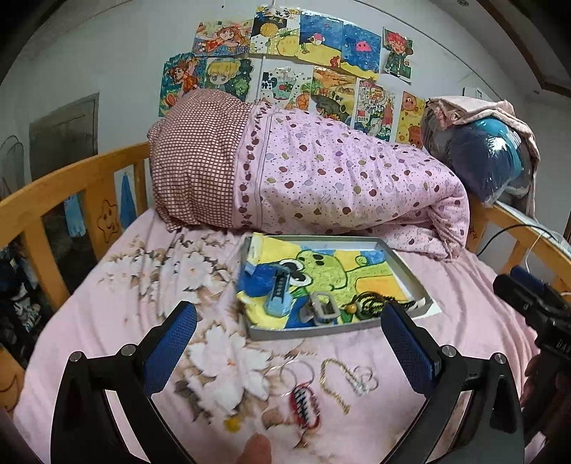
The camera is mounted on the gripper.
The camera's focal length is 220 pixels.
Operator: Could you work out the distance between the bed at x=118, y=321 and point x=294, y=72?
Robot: 1241 mm
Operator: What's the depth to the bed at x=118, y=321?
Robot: 240 mm
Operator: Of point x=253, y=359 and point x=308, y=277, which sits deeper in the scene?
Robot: point x=308, y=277
